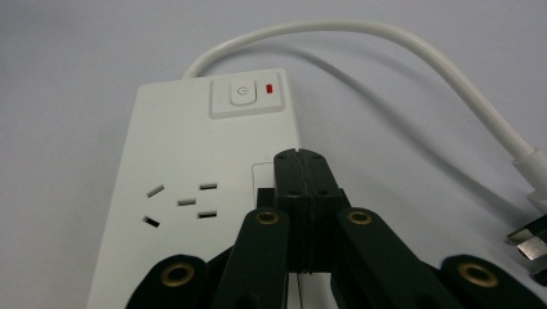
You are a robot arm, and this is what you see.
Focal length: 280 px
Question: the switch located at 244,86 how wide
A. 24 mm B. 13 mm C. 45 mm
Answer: B.

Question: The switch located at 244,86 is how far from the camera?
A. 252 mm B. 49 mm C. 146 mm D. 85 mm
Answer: C.

